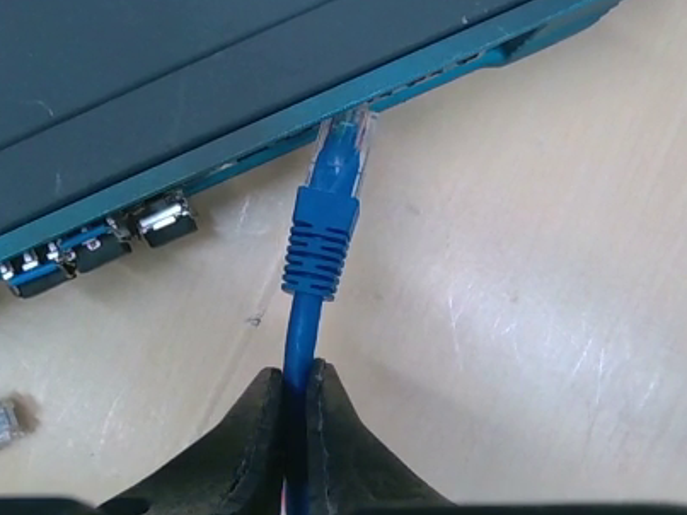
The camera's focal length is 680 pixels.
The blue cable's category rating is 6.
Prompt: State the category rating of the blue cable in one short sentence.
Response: The blue cable's category rating is 6.

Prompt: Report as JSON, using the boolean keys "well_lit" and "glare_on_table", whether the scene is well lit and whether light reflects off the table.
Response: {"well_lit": true, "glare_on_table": true}

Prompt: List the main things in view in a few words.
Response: Dark device, blue cable, gripper fingers, table

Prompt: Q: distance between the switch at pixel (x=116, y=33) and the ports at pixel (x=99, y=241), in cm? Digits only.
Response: 4.5

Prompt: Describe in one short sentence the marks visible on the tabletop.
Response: The tabletop has several thin, pale scratches.

